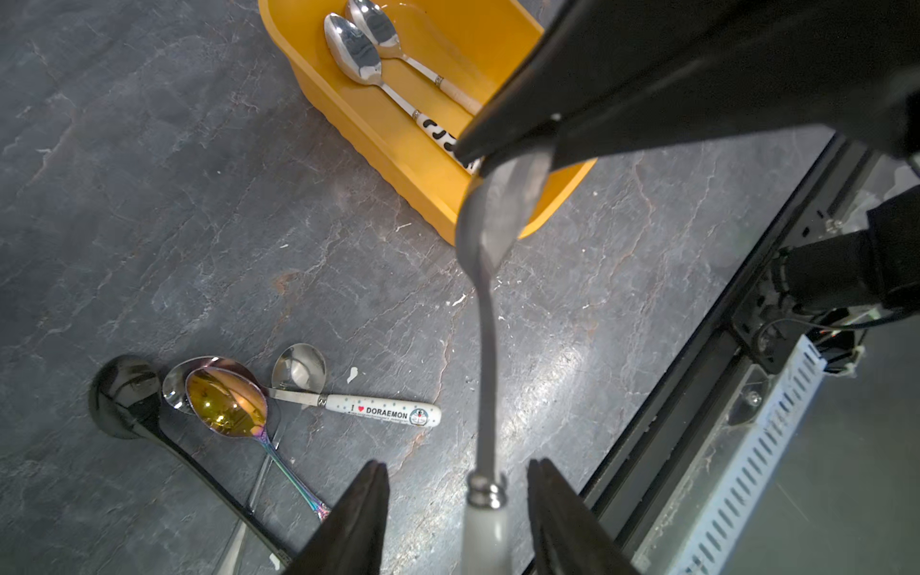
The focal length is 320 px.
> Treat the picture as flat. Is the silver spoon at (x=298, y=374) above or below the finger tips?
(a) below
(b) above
b
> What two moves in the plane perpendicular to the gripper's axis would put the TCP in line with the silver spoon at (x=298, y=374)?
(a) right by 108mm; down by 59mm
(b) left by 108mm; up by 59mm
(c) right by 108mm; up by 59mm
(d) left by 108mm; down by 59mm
d
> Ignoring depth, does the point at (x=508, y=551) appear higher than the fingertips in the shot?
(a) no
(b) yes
a
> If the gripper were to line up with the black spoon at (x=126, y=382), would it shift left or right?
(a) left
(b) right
a
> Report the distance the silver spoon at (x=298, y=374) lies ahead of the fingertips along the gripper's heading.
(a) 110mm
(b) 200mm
a
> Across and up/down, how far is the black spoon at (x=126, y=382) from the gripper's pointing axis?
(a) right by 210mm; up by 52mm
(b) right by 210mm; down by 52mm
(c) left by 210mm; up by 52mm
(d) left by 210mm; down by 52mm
d
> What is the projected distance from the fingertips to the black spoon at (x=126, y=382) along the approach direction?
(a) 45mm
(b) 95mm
b
